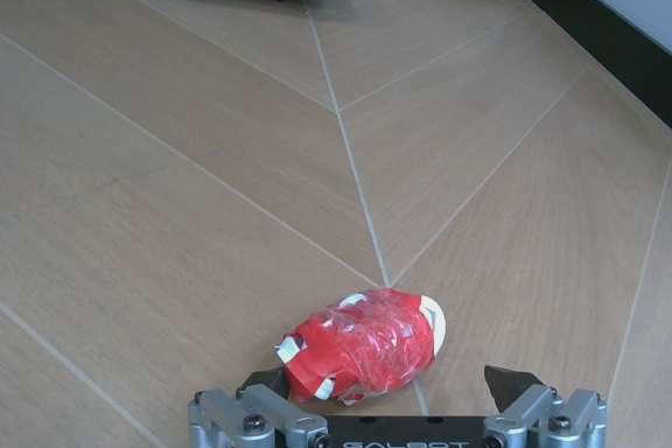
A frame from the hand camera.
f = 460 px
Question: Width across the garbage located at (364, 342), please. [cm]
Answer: Around 4.7 centimeters across.

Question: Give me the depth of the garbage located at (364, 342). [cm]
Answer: Its depth is about 19.3 centimeters.

